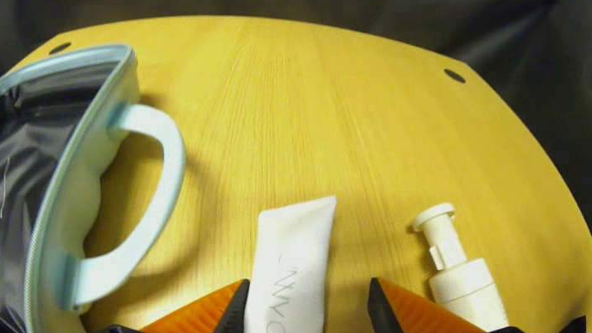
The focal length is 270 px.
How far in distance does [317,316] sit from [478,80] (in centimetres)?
64.2

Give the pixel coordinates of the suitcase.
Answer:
[34, 188]

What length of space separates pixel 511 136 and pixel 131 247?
51.3 cm

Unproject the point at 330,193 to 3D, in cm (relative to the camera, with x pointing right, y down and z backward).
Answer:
(2.7, 2.4, -20.7)

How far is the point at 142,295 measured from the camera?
0.13 m

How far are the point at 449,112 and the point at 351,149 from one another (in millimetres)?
209

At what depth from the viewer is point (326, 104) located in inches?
11.49

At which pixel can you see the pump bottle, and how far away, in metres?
[462, 278], 0.133 metres

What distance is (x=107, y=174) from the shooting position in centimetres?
17.9

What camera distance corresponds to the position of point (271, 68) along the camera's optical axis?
1.096 feet

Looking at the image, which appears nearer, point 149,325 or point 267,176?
point 149,325

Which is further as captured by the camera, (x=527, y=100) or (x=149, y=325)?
(x=527, y=100)

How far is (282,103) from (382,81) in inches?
6.76

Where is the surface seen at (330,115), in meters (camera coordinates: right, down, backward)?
(0.037, -0.062, -0.278)

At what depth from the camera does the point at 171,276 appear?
143mm

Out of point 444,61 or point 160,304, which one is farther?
point 444,61

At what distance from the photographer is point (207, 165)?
20.8 centimetres

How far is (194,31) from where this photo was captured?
15.79 inches

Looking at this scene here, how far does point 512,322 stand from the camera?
13.3cm

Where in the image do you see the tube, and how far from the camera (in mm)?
(290, 304), 119 mm
